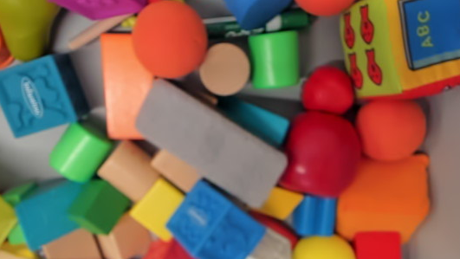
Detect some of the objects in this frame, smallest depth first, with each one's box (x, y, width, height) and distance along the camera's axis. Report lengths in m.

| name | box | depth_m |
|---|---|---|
| orange ball | [133, 0, 75, 78] | 0.330 |
| gray rectangular block | [136, 80, 151, 127] | 0.352 |
| red plastic apple | [280, 112, 81, 85] | 0.359 |
| blue textured cube | [218, 97, 72, 49] | 0.367 |
| green cylinder block | [249, 31, 51, 57] | 0.368 |
| red plastic apple | [301, 66, 53, 48] | 0.373 |
| orange ball | [356, 100, 70, 61] | 0.375 |
| green cylinder block | [49, 123, 64, 60] | 0.381 |
| blue textured cube | [16, 179, 68, 71] | 0.390 |
| blue textured cube | [293, 195, 44, 41] | 0.411 |

